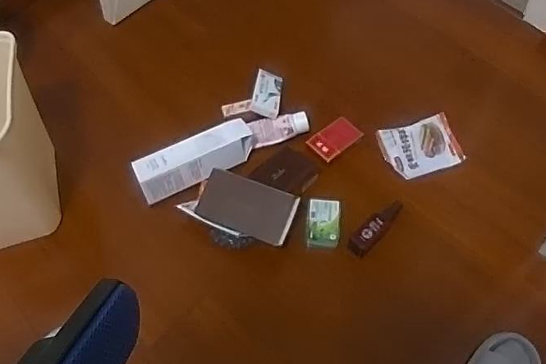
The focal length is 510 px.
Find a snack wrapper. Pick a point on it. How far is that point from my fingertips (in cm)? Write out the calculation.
Where the fingertips would meet: pixel (352, 282), depth ~ 12.9 cm
Snack wrapper: pixel (423, 145), depth ~ 88.5 cm
Forward = object depth - fingertip depth = 88.5 - 12.9 = 75.6 cm
Right of the fingertips ~ 13.1 cm
Down from the fingertips ~ -3.0 cm
Total distance = sqrt(forward**2 + right**2 + down**2) = sqrt(75.6**2 + 13.1**2 + (-3.0)**2) = 76.8 cm
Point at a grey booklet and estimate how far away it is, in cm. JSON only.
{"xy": [250, 208], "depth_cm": 70.8}
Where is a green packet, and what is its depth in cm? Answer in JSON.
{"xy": [323, 223], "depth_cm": 76.9}
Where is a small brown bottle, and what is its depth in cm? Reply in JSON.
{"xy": [376, 228], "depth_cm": 76.2}
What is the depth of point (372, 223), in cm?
76.9
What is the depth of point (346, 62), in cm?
100.9
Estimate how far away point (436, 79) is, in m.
1.013
